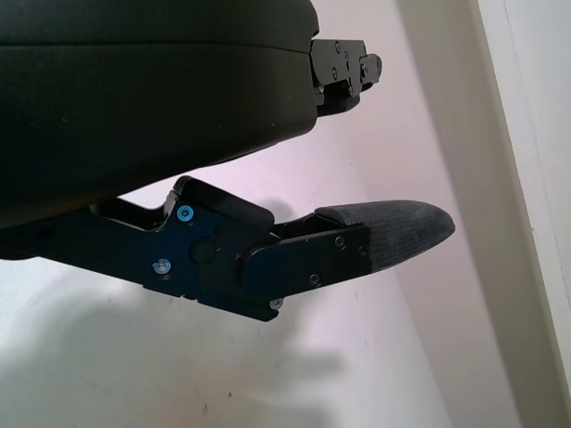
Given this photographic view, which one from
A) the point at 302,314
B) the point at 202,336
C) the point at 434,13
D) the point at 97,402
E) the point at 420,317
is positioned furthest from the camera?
the point at 420,317

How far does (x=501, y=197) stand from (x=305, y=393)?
1.624 ft

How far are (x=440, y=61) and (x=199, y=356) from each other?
0.561 meters

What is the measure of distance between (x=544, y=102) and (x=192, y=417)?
63.7cm

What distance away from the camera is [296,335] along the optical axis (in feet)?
1.225

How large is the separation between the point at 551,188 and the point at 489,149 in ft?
0.390

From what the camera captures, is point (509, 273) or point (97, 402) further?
point (509, 273)

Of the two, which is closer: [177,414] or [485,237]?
[177,414]

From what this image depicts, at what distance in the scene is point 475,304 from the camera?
726 millimetres

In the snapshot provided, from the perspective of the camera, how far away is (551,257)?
0.642 meters

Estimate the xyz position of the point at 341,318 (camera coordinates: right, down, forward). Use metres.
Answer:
(0.072, 0.135, 0.470)

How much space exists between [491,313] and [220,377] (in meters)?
0.650

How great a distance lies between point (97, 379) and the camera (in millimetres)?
197

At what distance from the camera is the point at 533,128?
56.8cm

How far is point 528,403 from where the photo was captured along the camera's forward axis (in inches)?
31.35

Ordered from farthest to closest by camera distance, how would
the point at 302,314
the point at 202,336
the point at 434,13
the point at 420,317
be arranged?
the point at 420,317
the point at 434,13
the point at 302,314
the point at 202,336

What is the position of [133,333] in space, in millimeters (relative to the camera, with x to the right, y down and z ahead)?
(-93, 73, 221)

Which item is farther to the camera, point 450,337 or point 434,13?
point 450,337

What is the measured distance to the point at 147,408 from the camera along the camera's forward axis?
218 millimetres

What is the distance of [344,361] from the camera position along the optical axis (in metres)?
0.454

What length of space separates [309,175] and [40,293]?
353mm

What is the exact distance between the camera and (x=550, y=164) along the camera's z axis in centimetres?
58.8

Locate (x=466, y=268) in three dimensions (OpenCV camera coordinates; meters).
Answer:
(0.350, 0.106, 0.701)
